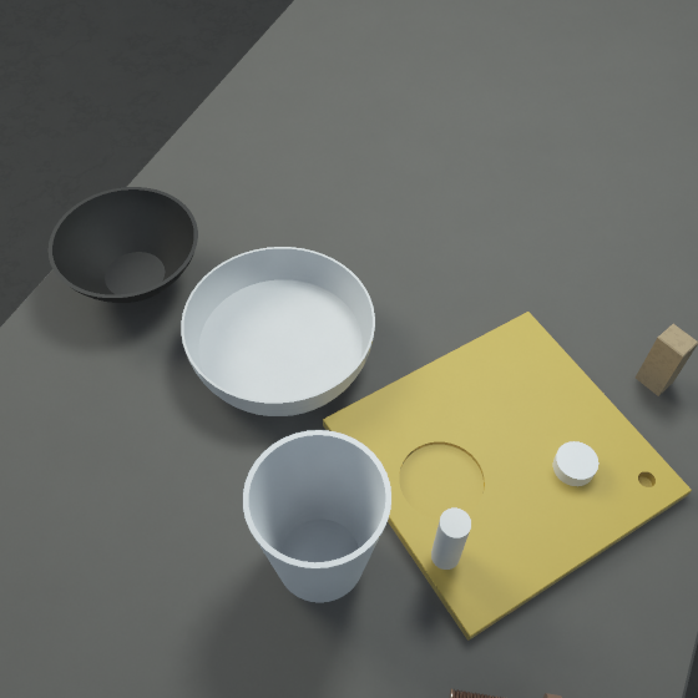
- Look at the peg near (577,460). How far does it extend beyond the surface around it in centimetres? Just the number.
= 1
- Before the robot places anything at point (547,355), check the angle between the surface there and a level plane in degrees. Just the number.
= 0
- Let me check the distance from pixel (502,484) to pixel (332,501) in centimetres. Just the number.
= 11
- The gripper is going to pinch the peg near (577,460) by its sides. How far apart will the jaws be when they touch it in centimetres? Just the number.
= 3
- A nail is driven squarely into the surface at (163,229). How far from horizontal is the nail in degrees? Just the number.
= 38
